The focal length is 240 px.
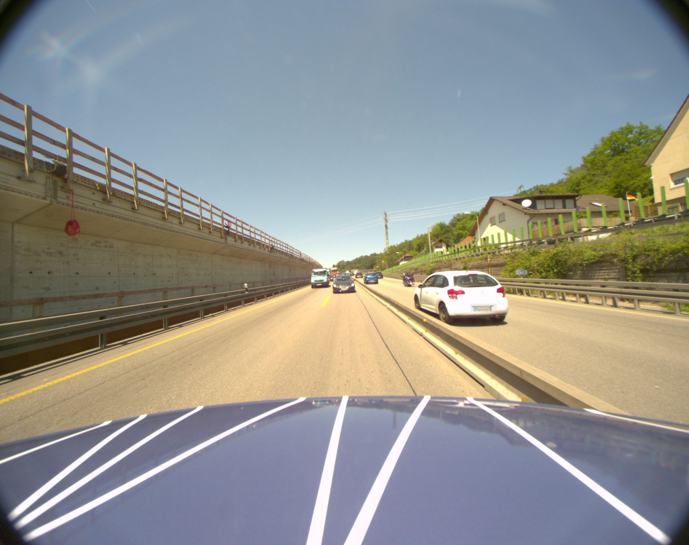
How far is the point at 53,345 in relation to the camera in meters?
4.64

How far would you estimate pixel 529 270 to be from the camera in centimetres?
1391

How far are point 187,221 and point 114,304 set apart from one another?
207 inches

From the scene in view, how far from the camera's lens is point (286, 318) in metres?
9.58

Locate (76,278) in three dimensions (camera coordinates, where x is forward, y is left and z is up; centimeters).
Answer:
(842, 936, -10)

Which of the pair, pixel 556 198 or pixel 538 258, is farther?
pixel 556 198

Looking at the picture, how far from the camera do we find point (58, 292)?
7883 mm

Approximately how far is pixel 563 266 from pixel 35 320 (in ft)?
68.8

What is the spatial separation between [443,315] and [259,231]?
2064 centimetres

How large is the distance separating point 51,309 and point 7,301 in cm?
100

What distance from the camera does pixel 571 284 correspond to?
1033 cm

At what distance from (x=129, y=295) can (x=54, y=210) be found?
317 centimetres

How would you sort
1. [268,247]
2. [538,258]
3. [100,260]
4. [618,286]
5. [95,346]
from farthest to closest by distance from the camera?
[268,247] → [538,258] → [100,260] → [618,286] → [95,346]

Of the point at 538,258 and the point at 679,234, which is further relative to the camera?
the point at 538,258

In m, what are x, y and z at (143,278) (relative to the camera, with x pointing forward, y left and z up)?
(11.15, 9.33, -0.16)

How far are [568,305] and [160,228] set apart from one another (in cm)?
1819

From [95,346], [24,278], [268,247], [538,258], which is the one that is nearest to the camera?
[95,346]

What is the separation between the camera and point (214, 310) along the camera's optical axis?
39.1 ft

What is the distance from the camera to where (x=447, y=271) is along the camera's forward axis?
25.5m

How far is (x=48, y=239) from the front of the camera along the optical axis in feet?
25.2

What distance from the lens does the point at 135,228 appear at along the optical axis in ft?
32.0

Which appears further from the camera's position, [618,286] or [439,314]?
[618,286]

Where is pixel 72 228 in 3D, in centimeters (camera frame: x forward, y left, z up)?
(729, 823, 141)
